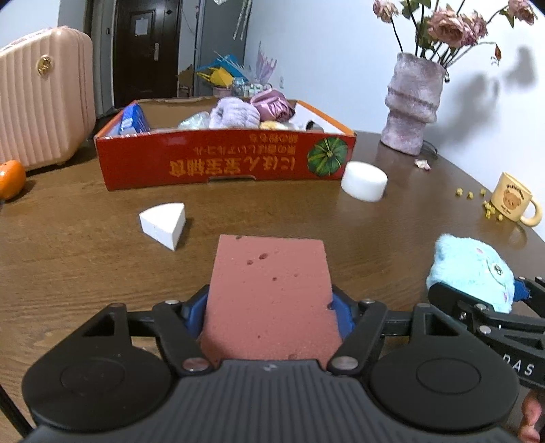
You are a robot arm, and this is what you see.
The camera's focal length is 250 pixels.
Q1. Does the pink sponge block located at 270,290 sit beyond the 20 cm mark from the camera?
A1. no

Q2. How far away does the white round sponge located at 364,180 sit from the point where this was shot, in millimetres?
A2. 300 mm

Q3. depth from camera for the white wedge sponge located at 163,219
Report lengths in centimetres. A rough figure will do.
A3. 20 cm

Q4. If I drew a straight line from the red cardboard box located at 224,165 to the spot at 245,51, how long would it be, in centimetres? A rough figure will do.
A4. 275 cm

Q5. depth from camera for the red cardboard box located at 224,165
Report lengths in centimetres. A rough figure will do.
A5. 29 cm

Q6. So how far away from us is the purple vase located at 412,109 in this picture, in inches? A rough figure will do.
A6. 18 in

